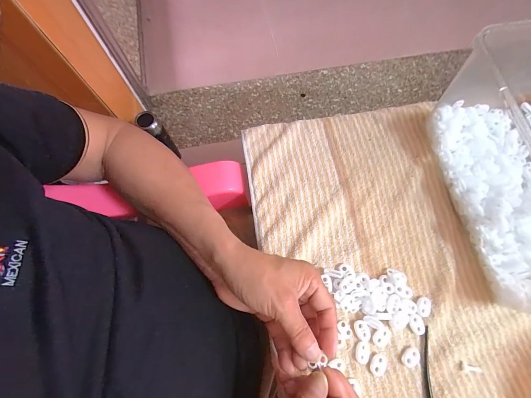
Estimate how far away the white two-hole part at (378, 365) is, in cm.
29.5
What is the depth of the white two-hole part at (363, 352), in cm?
29.7
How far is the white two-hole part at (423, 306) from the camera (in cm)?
31.3
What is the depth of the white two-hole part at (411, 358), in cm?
29.8
